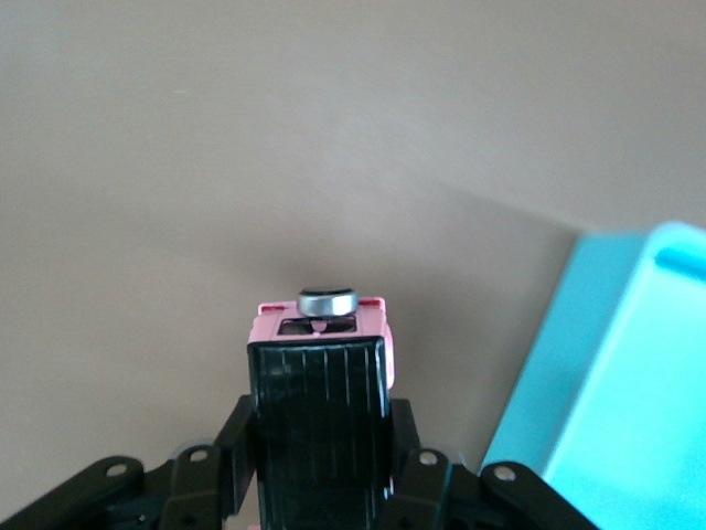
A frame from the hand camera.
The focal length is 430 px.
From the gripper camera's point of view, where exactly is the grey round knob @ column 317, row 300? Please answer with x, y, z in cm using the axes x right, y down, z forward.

[-1.3, 1.2, 14.7]

